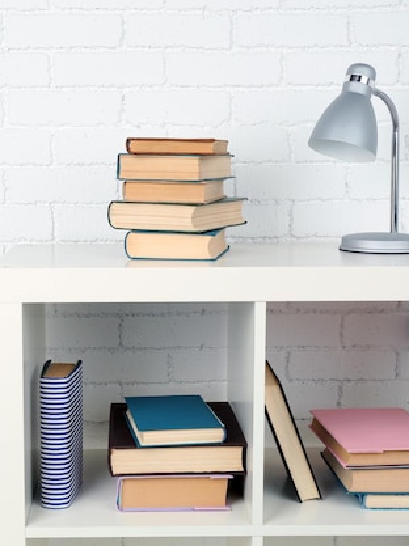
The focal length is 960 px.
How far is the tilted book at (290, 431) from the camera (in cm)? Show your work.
Endpoints: (265, 360), (317, 500)
Actual size ≈ 27.0 cm
Size in the image = √((317 - 265)² + (500 - 360)²) = 149 px
Depth = focal length × actual size / size in the image = 960 × 27.0 / 149 = 174.0 cm
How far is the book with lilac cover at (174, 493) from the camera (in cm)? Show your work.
Endpoints: (117, 493), (228, 492)
Actual size ≈ 19.9 cm
Size in the image = √((228 - 117)² + (493 - 492)²) = 111 px
Depth = focal length × actual size / size in the image = 960 × 19.9 / 111 = 172.1 cm
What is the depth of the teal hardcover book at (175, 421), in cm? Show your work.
Endpoints: (130, 428), (224, 424)
Actual size ≈ 16.9 cm
Size in the image = √((224 - 130)² + (428 - 424)²) = 94 px
Depth = focal length × actual size / size in the image = 960 × 16.9 / 94 = 172.6 cm
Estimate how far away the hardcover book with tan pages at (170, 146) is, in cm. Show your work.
Endpoints: (125, 146), (227, 147)
Actual size ≈ 17.7 cm
Size in the image = √((227 - 125)² + (147 - 146)²) = 102 px
Depth = focal length × actual size / size in the image = 960 × 17.7 / 102 = 166.6 cm
